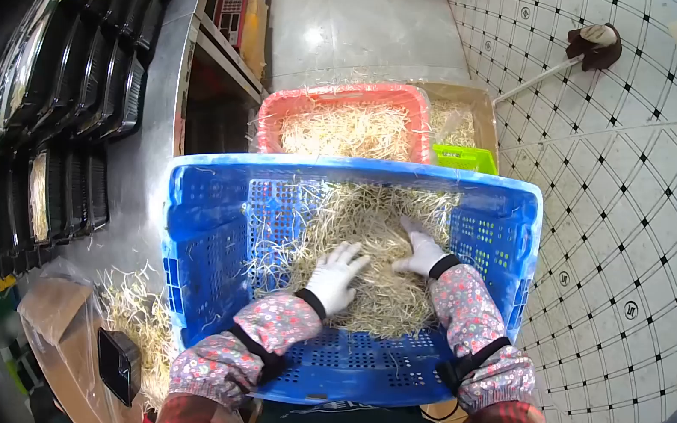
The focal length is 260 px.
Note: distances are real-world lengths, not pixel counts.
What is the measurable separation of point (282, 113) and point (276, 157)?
0.44 metres

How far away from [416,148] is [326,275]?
0.40 m

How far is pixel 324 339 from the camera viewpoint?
550 millimetres

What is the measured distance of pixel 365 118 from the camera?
69.1cm

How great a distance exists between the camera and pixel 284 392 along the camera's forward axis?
0.37 meters

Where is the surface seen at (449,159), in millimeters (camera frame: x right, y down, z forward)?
(480, -229, 1059)

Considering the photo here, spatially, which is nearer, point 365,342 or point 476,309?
point 476,309

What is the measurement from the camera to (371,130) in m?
0.70

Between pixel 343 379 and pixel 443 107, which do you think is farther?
pixel 443 107

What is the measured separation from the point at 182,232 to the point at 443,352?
0.57 metres

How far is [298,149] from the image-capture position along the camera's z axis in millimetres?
727

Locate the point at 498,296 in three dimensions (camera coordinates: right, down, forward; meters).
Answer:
(0.277, 0.147, 0.379)

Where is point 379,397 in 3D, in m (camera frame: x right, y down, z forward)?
(0.065, 0.316, 0.362)

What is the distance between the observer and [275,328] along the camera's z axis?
32.8cm

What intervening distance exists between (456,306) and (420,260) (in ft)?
0.37

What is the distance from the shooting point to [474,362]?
11.69 inches

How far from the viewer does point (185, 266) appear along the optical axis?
0.36 m

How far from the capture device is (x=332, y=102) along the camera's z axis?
669mm

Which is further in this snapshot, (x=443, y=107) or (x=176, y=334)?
(x=443, y=107)

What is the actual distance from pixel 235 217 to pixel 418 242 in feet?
1.34

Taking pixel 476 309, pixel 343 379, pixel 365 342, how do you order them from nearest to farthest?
pixel 476 309, pixel 343 379, pixel 365 342

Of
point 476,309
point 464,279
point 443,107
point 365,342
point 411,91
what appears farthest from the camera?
point 443,107

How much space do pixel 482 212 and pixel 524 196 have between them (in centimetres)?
13.5
